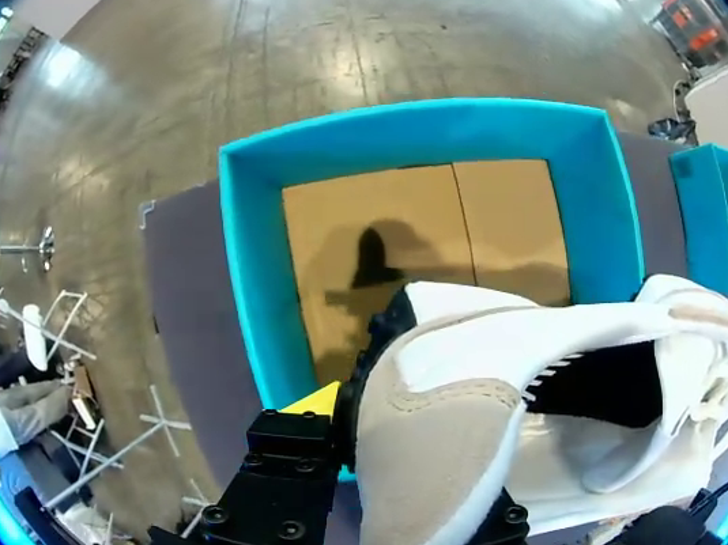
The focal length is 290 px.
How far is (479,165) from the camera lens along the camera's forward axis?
0.321 metres

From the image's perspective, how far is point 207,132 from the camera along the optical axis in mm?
1141

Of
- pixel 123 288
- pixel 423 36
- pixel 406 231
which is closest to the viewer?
pixel 406 231

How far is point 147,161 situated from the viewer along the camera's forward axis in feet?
3.812

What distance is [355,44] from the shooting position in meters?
1.101

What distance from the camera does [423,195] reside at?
1.069 feet

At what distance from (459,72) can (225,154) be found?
1.363 meters

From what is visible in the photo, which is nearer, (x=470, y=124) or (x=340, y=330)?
(x=470, y=124)

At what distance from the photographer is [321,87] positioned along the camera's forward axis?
3.653 ft

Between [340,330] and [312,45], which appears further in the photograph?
[312,45]

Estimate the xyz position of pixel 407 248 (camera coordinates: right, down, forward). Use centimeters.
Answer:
(5.0, -2.8, 32.9)

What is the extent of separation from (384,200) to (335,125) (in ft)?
0.455

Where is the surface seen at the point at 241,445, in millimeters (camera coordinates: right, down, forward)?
(-186, 261, 350)

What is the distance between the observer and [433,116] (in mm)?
203

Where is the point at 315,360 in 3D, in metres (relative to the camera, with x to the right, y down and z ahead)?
(-0.060, 0.108, 0.338)

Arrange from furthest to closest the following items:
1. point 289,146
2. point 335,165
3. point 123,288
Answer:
point 123,288, point 335,165, point 289,146

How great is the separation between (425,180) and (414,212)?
43 mm

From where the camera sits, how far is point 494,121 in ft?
0.707

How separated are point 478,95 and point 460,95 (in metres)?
0.091

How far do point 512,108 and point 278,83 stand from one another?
1.320m

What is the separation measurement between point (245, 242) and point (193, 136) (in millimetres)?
1368

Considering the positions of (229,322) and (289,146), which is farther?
(229,322)

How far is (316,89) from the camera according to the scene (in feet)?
3.657
